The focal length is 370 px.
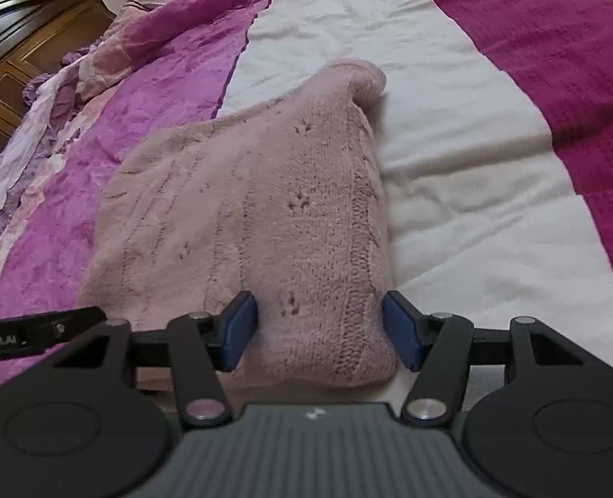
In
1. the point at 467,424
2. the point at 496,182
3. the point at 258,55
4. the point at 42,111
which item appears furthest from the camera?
the point at 42,111

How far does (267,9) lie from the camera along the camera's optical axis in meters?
0.575

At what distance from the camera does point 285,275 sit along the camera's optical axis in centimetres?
16.0

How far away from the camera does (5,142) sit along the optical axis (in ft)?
3.272

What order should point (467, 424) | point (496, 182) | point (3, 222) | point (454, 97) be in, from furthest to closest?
point (3, 222)
point (454, 97)
point (496, 182)
point (467, 424)

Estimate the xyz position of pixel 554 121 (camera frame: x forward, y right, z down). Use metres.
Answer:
(0.183, 0.150, -0.073)

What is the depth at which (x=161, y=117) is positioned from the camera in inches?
19.45

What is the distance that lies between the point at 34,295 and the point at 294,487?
465mm

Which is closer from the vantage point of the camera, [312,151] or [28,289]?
[312,151]

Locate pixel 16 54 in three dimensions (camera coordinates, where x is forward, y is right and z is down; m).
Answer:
(1.103, -1.274, -0.788)

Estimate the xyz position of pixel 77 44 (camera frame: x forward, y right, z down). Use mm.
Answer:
(1386, -1134, -955)

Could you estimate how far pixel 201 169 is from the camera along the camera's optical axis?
9.98 inches

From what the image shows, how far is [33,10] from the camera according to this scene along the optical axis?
1.204 meters

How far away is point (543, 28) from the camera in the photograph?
9.37 inches

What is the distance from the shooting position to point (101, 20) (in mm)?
1555

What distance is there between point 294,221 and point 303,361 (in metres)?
0.063

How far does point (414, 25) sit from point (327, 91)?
0.213m

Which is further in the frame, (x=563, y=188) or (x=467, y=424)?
(x=563, y=188)

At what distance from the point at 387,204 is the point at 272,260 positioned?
89 millimetres

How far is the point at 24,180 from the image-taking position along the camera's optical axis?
0.689 m

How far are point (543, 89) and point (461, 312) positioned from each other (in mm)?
166

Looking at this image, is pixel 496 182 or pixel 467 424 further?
pixel 496 182

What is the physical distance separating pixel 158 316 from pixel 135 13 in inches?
45.13
